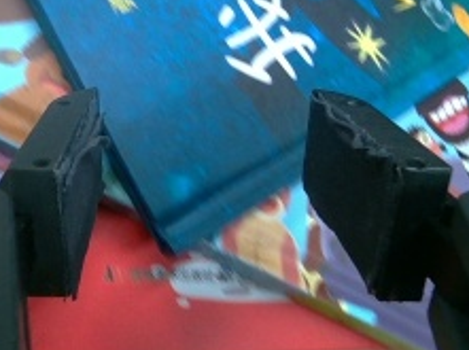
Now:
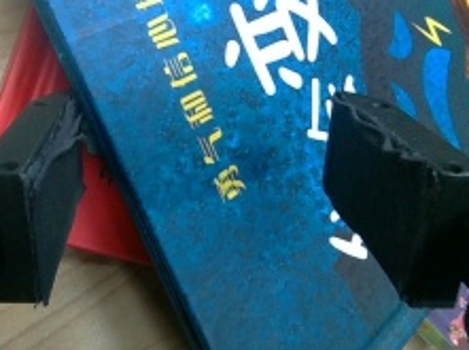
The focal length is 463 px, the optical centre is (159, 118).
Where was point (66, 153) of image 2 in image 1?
on the gripper
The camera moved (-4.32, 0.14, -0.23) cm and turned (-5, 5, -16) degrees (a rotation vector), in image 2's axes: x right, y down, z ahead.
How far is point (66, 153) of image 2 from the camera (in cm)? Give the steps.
Match in image 1: it moves with the camera, so can't triangulate
Depth ≈ 8.2 cm
